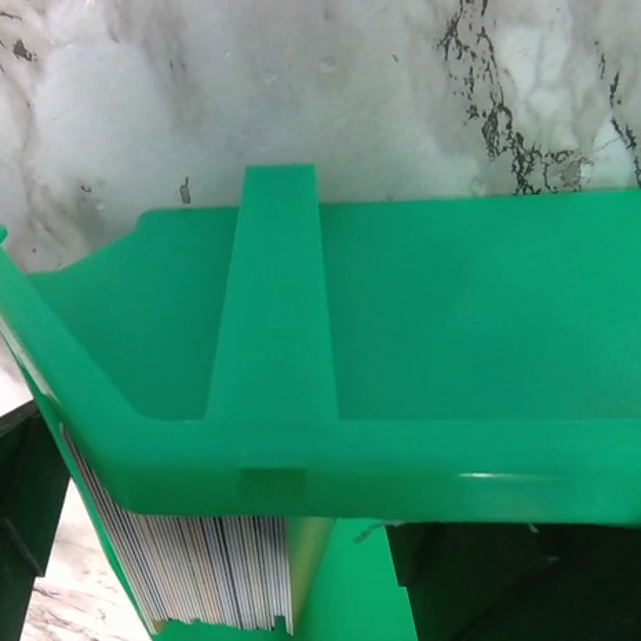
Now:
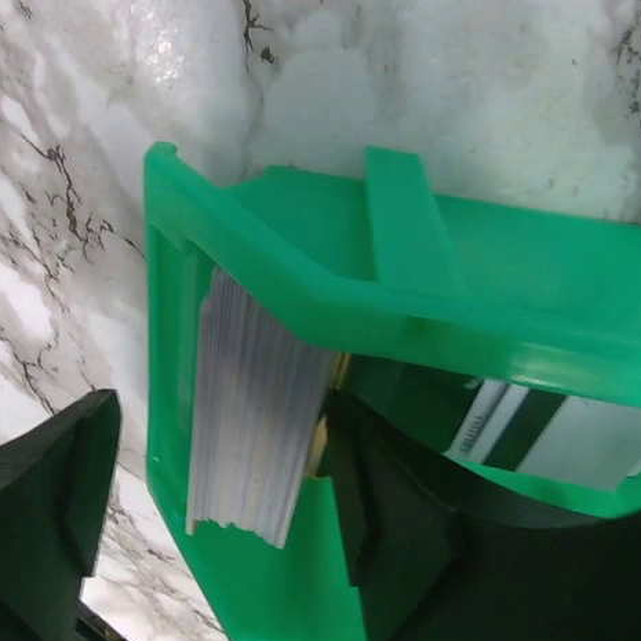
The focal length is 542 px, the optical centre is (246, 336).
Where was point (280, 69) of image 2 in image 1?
[42, 68]
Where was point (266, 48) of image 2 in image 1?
[19, 42]
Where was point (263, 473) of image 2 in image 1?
moved
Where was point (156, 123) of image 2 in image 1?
out of view
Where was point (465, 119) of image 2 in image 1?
[278, 126]
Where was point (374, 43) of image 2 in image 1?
[150, 34]
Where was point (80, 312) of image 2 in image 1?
out of view
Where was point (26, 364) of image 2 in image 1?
out of view
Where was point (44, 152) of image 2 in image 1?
out of view
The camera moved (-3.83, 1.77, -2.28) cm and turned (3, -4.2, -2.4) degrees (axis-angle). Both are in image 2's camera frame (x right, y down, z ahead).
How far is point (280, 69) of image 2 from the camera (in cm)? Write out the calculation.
Same point in image 1: (42, 68)
Lens distortion: small
With the camera's turn undone = (42, 68) rotated by (-3, 4.2, 2.4) degrees = (101, 101)
Parallax in x = 101 − 280 = -179 px
Pixels from centre = 101 − 246 = -145 px
Depth = (focal length × move right − pixels from centre × move ahead) / parallax = (542 × (-3.83) − (-145) × (-2.28)) / (-179) = (-2075.86 − 330.6) / (-179) = -2406.46 / (-179) = 13.4 cm
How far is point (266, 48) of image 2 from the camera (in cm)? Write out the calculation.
Same point in image 1: (19, 42)
Lens distortion: small
With the camera's turn undone = (19, 42) rotated by (-3, 4.2, 2.4) degrees = (81, 77)
Parallax in x = 81 − 266 = -185 px
Pixels from centre = 81 − 246 = -165 px
Depth = (focal length × move right − pixels from centre × move ahead) / parallax = (542 × (-3.83) − (-165) × (-2.28)) / (-185) = (-2075.86 − 376.2) / (-185) = -2452.06 / (-185) = 13.3 cm
